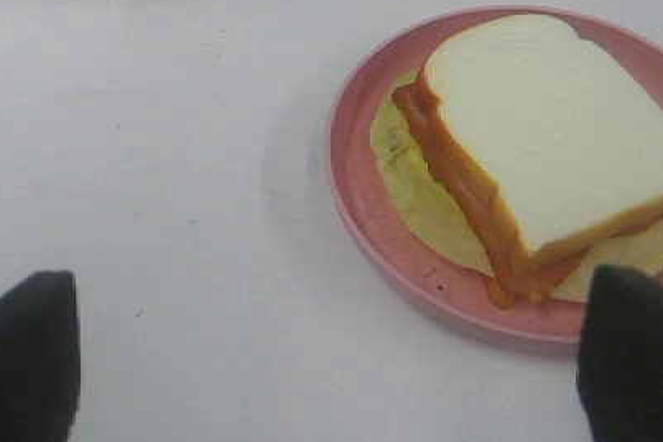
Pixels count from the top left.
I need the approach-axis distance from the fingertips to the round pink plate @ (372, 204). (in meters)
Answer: Still 0.269 m.
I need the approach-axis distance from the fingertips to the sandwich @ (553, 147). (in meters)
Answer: Still 0.251 m.
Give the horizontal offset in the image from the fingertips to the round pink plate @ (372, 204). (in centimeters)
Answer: For the round pink plate @ (372, 204): 2.7 cm right.
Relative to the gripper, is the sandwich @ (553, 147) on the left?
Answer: no
